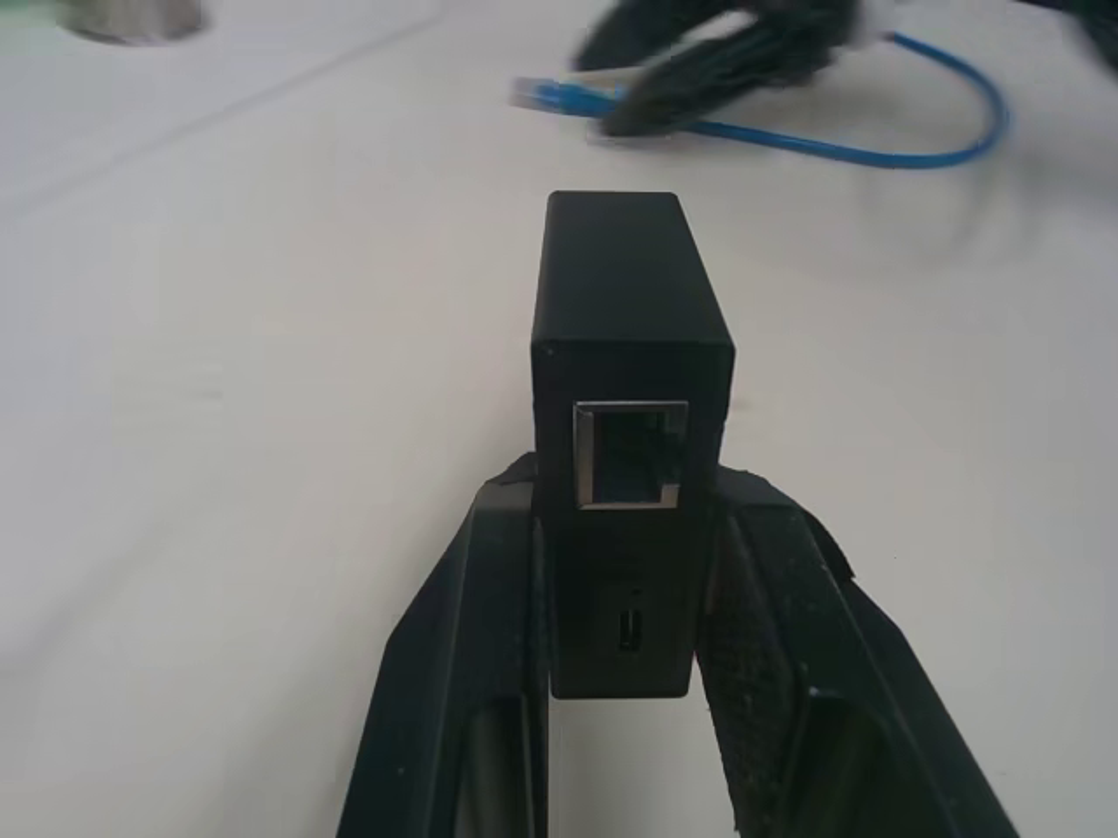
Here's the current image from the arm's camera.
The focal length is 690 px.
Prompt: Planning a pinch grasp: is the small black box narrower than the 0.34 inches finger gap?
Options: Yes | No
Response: No

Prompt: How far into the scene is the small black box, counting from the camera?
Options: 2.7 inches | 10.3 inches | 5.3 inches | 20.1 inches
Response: 2.7 inches

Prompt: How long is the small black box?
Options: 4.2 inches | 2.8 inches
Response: 2.8 inches

